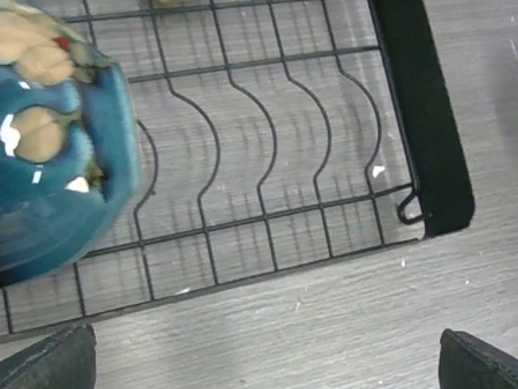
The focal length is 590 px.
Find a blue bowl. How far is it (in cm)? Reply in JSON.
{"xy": [30, 87], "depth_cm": 20.0}
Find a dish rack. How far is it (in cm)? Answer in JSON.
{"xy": [305, 161], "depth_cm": 36.7}
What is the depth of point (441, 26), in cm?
41.0
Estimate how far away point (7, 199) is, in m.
0.20
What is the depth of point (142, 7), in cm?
34.0
